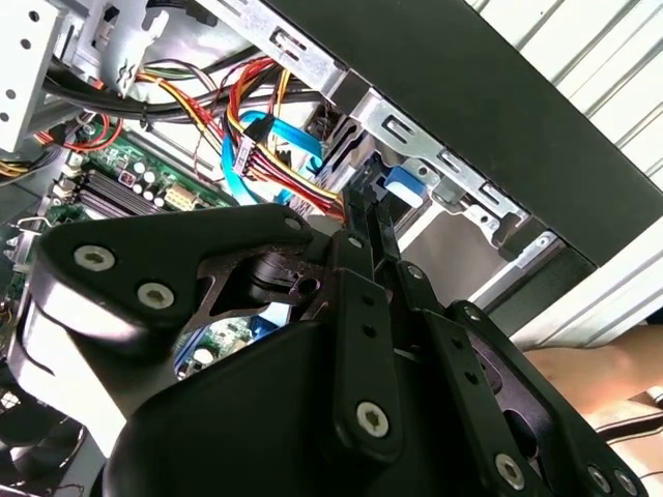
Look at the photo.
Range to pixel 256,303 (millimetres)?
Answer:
117 mm
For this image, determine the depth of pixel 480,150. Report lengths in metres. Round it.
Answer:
0.14 m
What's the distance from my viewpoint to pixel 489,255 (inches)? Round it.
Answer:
8 in
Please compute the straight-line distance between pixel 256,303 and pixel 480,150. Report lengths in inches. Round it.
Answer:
4 in
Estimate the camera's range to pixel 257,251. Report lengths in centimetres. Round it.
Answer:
10 cm
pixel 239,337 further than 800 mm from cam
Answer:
no
